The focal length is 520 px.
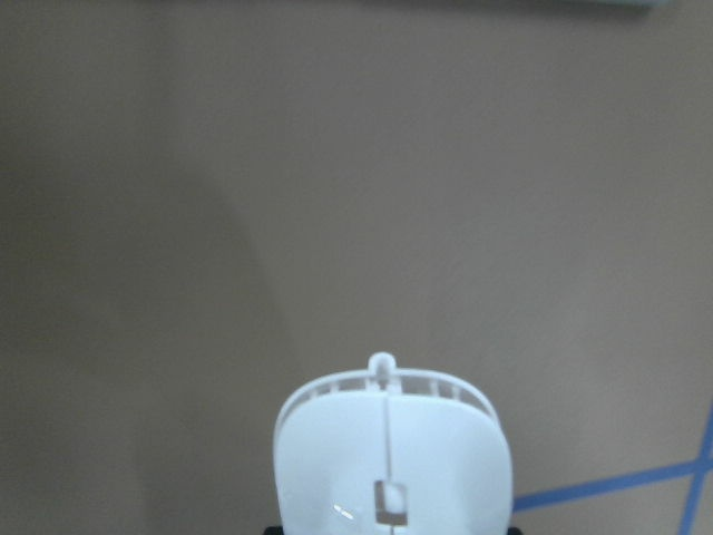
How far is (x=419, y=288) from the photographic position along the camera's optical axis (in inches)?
10.07

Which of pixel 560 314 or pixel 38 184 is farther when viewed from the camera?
pixel 560 314

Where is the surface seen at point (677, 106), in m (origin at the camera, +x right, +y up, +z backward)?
(0.168, 0.085, -0.269)

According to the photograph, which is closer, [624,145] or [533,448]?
[624,145]

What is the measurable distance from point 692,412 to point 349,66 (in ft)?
0.995

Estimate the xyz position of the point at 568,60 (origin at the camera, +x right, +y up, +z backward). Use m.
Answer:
(0.101, 0.100, -0.246)

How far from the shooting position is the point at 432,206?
0.808ft

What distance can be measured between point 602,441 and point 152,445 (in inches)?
10.06

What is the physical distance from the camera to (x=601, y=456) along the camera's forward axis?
1.043ft

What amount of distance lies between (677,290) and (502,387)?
0.120 metres

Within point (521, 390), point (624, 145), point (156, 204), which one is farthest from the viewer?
point (521, 390)

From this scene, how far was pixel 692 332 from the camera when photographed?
312 mm

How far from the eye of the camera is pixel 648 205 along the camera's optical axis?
280 millimetres

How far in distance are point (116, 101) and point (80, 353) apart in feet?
0.352

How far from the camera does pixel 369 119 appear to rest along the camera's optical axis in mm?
228

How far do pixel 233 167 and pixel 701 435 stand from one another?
34.0cm

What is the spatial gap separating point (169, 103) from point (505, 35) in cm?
14.9

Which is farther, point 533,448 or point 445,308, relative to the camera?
point 533,448

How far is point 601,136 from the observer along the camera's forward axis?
0.857 feet

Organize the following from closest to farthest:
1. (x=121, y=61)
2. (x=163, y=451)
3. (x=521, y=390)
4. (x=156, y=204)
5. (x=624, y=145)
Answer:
(x=121, y=61) → (x=156, y=204) → (x=163, y=451) → (x=624, y=145) → (x=521, y=390)

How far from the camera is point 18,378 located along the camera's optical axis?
0.712ft

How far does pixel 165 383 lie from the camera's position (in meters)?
0.234

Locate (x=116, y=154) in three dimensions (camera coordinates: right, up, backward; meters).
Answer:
(-0.095, 0.046, -0.205)
